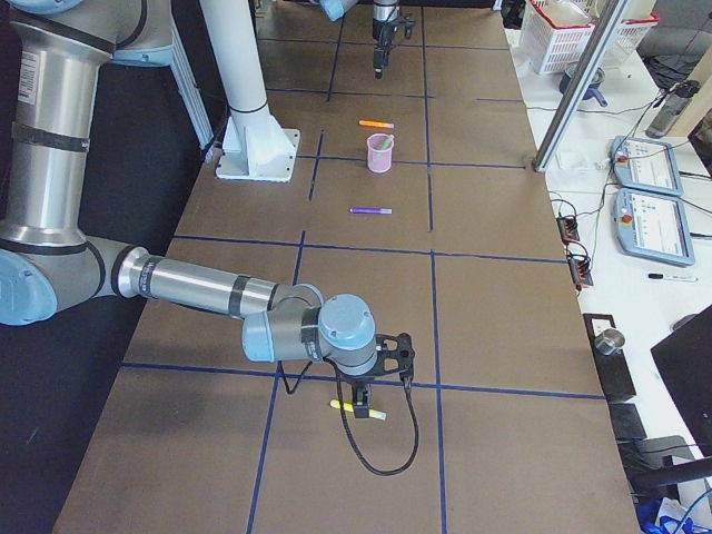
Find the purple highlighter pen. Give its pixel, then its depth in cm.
(374, 210), 132.9 cm
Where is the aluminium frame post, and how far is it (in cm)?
(575, 99), 120.1 cm
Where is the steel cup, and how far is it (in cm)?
(609, 340), 108.6 cm
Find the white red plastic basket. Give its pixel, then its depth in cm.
(554, 36), 181.3 cm
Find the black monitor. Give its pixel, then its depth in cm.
(683, 358), 91.0 cm
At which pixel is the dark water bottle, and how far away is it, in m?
(681, 91), 1.574 m
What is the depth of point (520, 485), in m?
0.886
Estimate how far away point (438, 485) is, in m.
0.887
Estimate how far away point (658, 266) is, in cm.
133.5
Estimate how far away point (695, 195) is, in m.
1.527
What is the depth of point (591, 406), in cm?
97.8
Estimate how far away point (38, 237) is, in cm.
57.5
